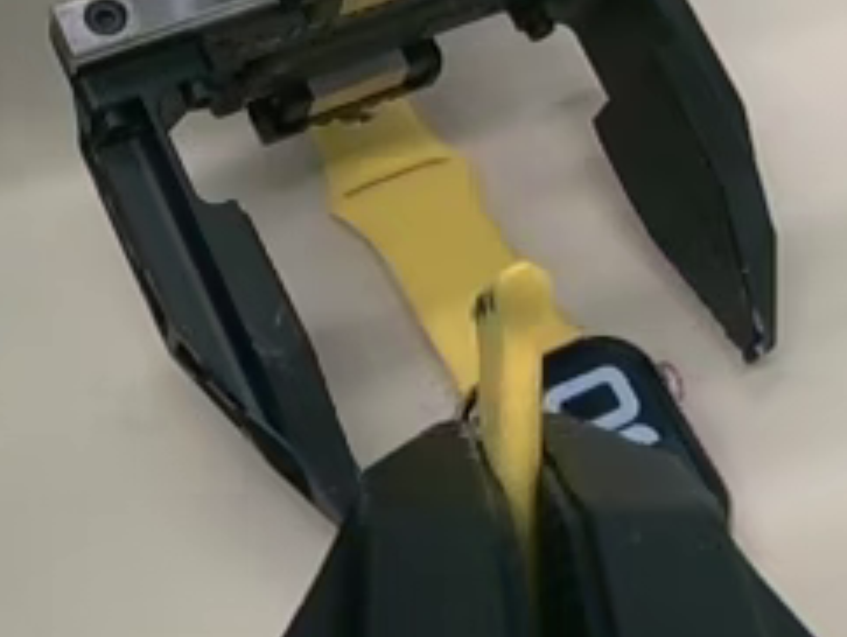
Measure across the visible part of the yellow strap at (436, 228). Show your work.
Actual size ≈ 2.2 cm
Endpoints: (385, 266), (481, 197)
Apparent size = √((481 - 385)² + (266 - 197)²) = 118 px
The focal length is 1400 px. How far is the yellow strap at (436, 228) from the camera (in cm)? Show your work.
Depth = focal length · actual size / apparent size = 1400 · 2.2 / 118 = 26.1 cm
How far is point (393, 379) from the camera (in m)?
0.233
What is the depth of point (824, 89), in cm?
26.7
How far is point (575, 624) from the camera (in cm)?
7.3
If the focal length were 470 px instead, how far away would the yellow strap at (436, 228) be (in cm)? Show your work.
Depth = focal length · actual size / apparent size = 470 · 2.2 / 118 = 8.8 cm
